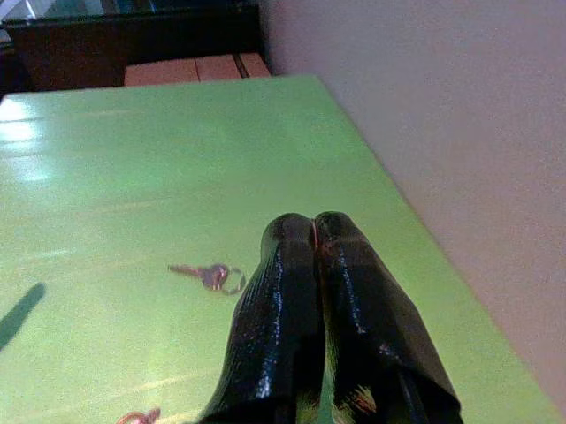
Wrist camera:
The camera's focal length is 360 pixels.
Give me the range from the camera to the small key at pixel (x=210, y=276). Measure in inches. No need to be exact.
That's 12 in.

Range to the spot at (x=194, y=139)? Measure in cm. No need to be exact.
I'd estimate 43 cm.

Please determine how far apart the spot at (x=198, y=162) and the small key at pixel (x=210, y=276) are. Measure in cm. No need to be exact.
approx 16 cm

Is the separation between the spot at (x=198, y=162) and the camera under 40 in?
Yes

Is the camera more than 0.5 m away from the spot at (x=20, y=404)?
No

